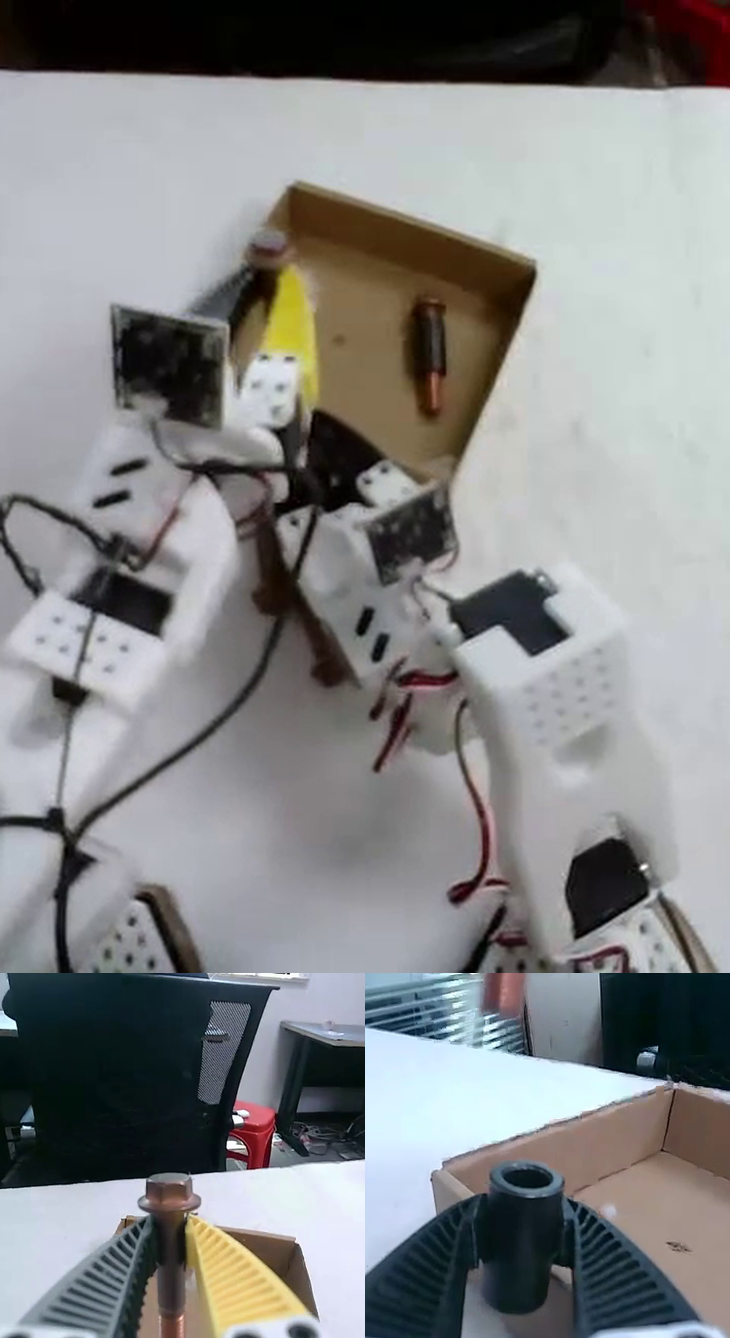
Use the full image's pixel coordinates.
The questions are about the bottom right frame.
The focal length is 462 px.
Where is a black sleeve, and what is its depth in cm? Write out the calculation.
Position in the image: (524, 1233)
Opposite edges: (517, 1314), (523, 1162)
Apparent size = √((523 - 517)² + (1314 - 1162)²) = 152 px
Actual size ≈ 3.9 cm
Distance from the camera = focal length · actual size / apparent size = 462 · 3.9 / 152 = 11.9 cm
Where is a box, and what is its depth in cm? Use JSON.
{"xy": [718, 1147], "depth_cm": 23.1}
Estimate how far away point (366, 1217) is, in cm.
22.0
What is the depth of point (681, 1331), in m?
0.080
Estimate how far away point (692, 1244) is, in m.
0.191
